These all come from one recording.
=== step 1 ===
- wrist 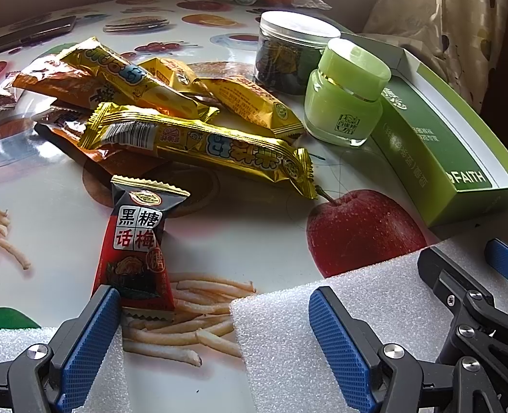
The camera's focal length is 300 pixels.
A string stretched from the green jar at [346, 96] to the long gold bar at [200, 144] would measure 0.099 m.
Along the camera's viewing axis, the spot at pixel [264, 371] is 0.106 m out.
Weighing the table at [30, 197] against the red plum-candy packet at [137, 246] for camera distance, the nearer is the red plum-candy packet.
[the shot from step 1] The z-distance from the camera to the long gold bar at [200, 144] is 0.151 m.
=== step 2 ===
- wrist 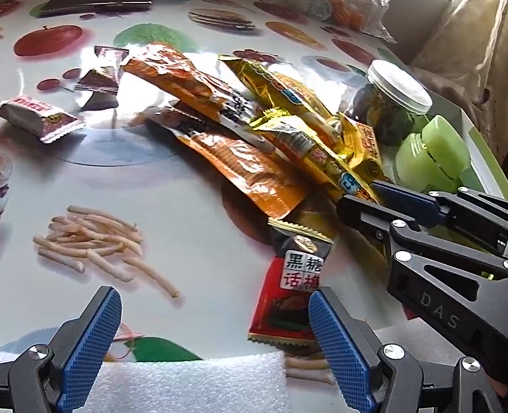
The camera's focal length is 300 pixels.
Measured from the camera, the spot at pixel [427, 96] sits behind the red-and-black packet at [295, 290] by 0.103 m.
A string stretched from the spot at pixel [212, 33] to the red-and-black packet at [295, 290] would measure 0.307 m.
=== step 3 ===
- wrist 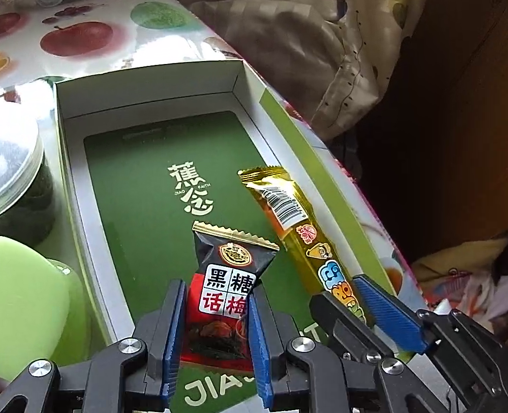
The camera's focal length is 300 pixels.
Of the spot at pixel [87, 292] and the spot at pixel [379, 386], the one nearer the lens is the spot at pixel [379, 386].
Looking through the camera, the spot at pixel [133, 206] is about 0.167 m away.
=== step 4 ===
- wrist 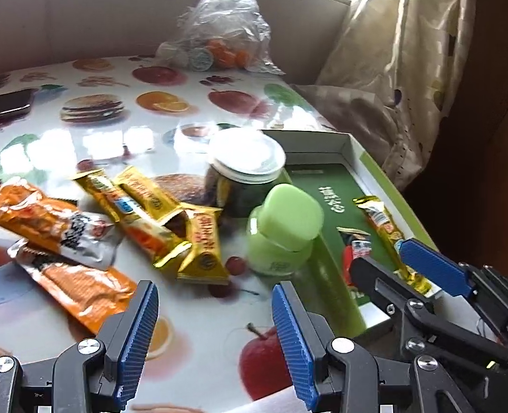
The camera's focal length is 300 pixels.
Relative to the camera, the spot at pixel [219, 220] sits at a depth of 0.281 m.
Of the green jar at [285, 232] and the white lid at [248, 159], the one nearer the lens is the green jar.
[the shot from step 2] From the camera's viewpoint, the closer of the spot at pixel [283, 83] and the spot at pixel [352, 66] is the spot at pixel [283, 83].
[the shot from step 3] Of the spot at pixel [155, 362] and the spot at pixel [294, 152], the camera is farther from the spot at pixel [294, 152].
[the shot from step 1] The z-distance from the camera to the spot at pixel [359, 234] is 0.161 m.
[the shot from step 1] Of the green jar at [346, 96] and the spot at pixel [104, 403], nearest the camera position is the spot at pixel [104, 403].
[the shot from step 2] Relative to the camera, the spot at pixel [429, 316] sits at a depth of 0.097 m.
